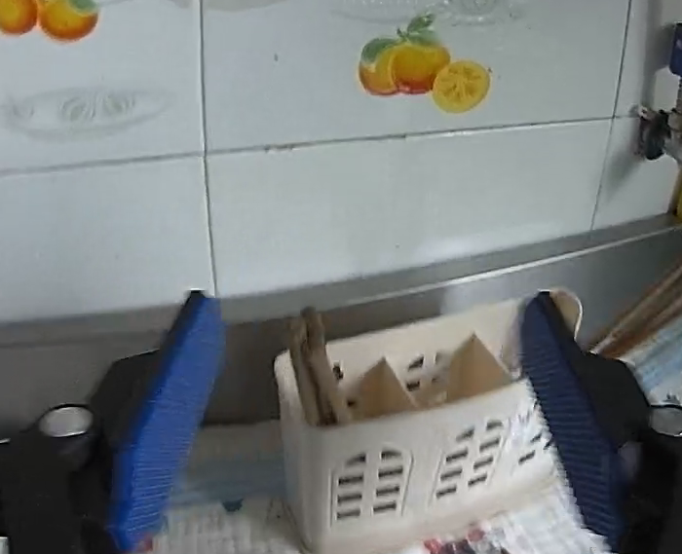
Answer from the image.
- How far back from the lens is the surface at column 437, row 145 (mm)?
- 410 millimeters
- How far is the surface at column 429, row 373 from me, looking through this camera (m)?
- 0.376 meters
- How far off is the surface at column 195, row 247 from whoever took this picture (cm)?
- 39.2 centimeters
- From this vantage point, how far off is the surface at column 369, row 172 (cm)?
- 40.5 centimeters
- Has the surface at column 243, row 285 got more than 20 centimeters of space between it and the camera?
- yes
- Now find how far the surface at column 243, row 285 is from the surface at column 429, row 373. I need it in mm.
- 142 millimeters
